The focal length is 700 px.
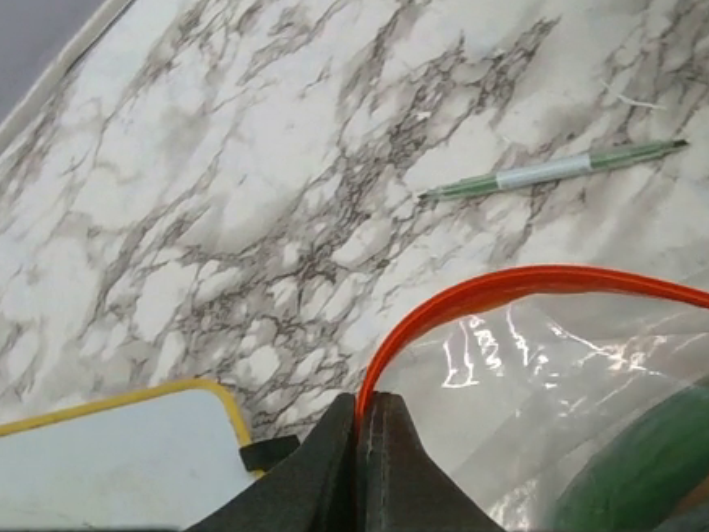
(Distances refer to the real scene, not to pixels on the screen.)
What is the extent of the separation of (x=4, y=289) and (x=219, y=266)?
0.664ft

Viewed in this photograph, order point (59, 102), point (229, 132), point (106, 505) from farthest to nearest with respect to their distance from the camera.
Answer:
point (59, 102)
point (229, 132)
point (106, 505)

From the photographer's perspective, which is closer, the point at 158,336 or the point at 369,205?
the point at 369,205

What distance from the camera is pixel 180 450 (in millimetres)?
344

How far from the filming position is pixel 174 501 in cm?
32.6

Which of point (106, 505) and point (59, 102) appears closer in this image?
point (106, 505)

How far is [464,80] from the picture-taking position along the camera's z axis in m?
0.410

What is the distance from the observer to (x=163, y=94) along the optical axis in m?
0.536

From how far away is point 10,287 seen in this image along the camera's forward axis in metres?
0.539

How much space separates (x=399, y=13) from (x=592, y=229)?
201 millimetres

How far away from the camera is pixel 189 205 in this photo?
1.577ft

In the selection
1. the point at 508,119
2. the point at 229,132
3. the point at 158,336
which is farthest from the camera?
the point at 229,132

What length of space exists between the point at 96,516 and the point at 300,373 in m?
0.126

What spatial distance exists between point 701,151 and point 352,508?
0.294m

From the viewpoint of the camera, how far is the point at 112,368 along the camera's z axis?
1.500 ft

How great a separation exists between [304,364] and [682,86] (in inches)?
9.55

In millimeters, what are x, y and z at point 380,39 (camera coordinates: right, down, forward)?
(17, -142, 454)

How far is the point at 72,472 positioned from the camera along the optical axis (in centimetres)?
32.4

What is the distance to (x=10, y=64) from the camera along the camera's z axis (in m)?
0.621

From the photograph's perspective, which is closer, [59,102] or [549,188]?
[549,188]

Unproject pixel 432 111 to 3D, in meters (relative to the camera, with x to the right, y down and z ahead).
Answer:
(0.046, -0.089, 0.413)

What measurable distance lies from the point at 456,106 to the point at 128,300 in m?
0.246

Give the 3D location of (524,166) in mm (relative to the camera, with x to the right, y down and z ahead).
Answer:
(88, -51, 361)
